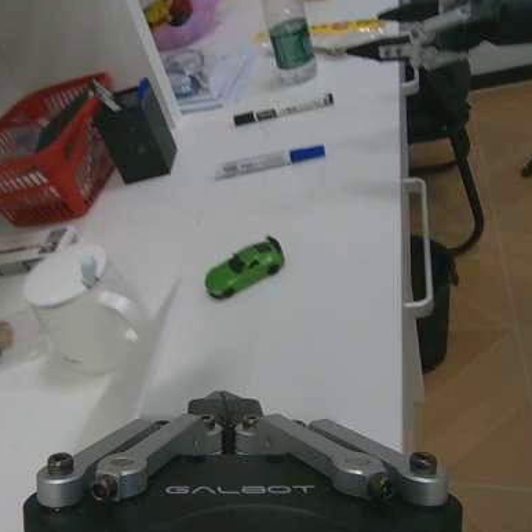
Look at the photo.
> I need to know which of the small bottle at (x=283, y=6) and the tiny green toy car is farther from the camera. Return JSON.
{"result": "small bottle"}
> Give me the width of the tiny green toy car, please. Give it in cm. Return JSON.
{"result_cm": 3.6}
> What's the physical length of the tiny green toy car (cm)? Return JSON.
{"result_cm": 8.3}
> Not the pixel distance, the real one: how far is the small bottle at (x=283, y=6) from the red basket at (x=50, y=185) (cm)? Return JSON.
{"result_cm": 41.7}
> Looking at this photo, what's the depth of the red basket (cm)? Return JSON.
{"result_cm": 70.1}
